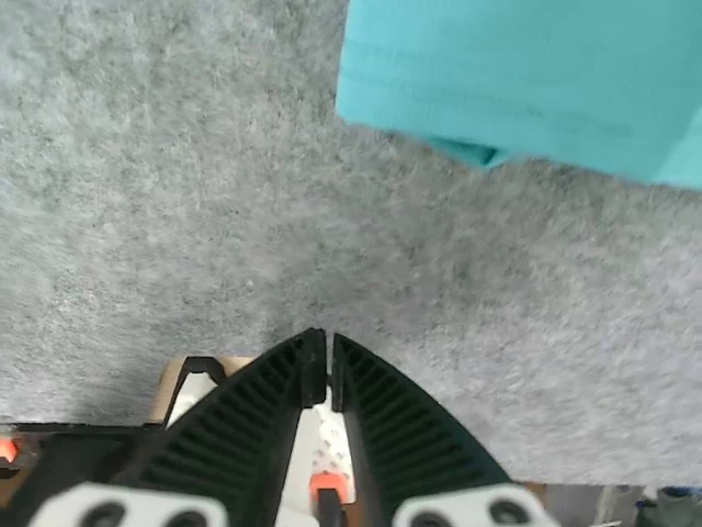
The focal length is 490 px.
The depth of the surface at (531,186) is 17.6 cm.
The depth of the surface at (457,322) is 21.4 cm.
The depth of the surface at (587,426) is 24.4 cm.
